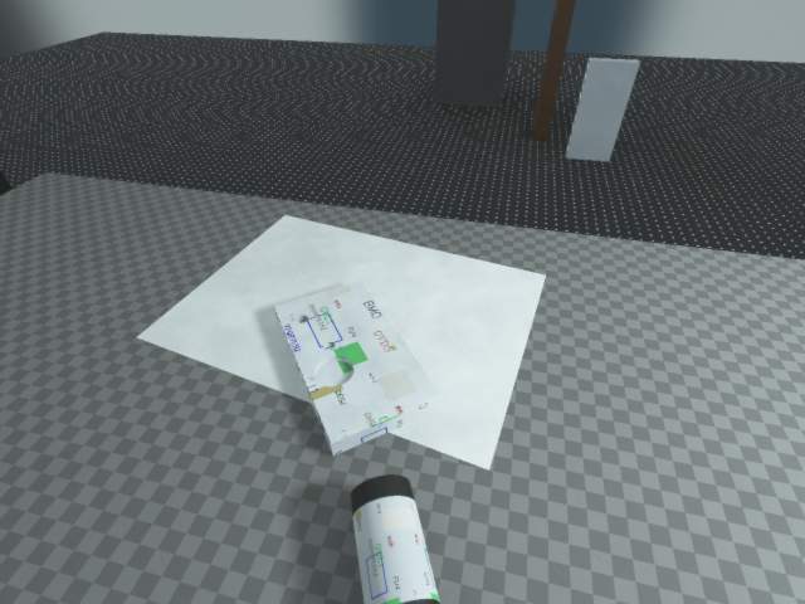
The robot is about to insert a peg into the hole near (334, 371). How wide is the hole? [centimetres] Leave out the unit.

3.5

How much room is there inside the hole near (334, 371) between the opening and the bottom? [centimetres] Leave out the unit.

0.6

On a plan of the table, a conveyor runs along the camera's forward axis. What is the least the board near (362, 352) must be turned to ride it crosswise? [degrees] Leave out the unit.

64

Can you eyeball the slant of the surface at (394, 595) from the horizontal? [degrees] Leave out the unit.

12

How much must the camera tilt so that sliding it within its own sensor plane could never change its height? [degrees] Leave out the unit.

49

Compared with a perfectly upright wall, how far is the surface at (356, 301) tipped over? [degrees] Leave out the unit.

90

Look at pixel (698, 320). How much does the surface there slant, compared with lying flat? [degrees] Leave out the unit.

0

